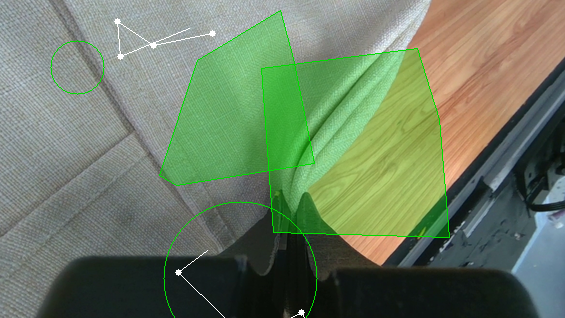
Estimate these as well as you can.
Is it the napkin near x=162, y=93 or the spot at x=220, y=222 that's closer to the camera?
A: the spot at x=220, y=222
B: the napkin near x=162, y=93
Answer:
B: the napkin near x=162, y=93
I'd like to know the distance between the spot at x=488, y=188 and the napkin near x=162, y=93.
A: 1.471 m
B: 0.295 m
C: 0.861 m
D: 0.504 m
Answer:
B: 0.295 m
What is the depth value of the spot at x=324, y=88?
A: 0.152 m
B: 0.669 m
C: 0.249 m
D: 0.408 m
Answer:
A: 0.152 m
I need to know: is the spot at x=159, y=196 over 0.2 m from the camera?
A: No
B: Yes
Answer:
A: No
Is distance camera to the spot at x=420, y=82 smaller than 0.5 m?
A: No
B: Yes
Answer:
B: Yes
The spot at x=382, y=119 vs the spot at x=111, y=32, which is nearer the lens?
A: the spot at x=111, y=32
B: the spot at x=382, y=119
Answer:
A: the spot at x=111, y=32
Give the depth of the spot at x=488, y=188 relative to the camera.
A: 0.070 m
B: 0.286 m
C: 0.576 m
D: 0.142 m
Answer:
B: 0.286 m
